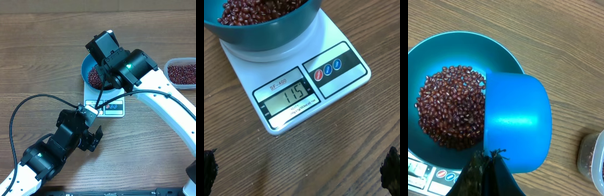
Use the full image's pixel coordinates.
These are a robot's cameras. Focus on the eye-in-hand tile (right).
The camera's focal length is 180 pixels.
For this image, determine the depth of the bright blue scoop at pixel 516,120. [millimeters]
roughly 108 millimeters
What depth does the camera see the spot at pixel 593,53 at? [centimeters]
roughly 40.1 centimeters
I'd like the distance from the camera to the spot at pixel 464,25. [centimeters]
roughly 32.4 centimeters
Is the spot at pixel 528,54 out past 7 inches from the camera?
yep
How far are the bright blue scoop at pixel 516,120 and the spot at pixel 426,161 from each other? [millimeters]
roughly 135 millimeters
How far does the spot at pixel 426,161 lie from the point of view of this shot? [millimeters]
roughly 187 millimeters
